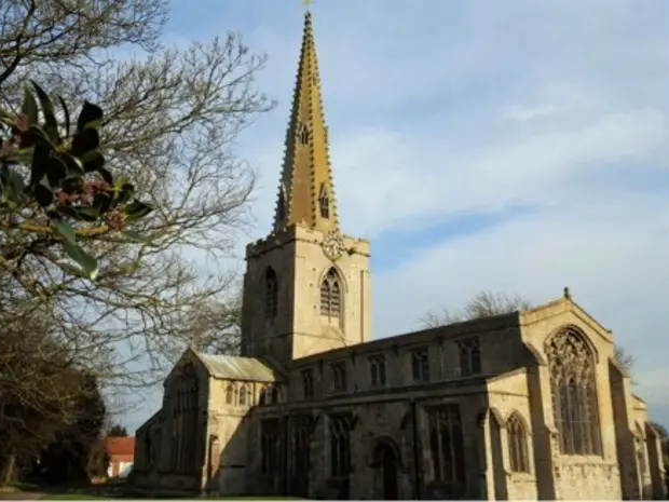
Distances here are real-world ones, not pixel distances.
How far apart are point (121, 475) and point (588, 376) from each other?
5383cm

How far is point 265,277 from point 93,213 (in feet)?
123

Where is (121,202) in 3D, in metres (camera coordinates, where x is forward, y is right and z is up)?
(4.02, -1.33, 0.30)

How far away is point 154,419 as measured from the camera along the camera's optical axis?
39.6 meters

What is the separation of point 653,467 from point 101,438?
1383 inches

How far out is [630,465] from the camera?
26.4 metres

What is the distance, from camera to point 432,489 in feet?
78.5

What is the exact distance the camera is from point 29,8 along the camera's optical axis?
29.2 feet

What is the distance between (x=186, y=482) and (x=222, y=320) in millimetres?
25312

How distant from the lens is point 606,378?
27.9 metres

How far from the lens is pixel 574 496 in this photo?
2347 centimetres

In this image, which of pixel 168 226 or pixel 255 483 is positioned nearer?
pixel 168 226

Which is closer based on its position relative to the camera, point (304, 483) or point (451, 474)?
point (451, 474)

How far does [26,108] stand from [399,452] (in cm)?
2411

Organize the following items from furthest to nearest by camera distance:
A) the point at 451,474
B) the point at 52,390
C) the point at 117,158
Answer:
the point at 451,474 → the point at 52,390 → the point at 117,158

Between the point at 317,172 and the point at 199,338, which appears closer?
the point at 199,338

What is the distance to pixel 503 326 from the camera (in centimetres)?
2593

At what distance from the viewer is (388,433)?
26243 millimetres

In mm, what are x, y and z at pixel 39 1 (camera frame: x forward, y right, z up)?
(8959, -4097, 3461)

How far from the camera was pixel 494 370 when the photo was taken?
25.9m

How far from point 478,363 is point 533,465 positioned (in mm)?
5042

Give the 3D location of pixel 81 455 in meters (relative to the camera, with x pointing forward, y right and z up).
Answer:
(44.40, -17.42, -14.03)

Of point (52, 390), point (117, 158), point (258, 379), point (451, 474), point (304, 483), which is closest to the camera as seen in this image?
point (117, 158)
